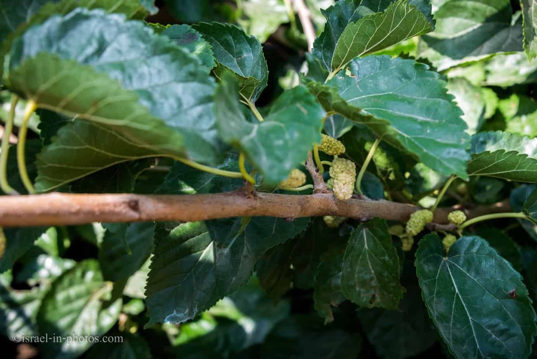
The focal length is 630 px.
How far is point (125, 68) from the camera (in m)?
0.237
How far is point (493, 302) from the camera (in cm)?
30.6
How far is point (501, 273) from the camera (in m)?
0.309
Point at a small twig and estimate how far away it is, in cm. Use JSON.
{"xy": [316, 176], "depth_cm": 29.5}
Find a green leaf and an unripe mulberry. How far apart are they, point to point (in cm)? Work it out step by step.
Green leaf: pixel (114, 98), depth ≈ 22.2 cm
Unripe mulberry: pixel (343, 178), depth ≈ 28.9 cm
Offset across the image ≈ 9.3 cm
Depth offset = 28.9 - 22.2 = 6.7 cm
Total distance = sqrt(offset across the image^2 + depth offset^2) = sqrt(9.3^2 + 6.7^2) = 11.5 cm
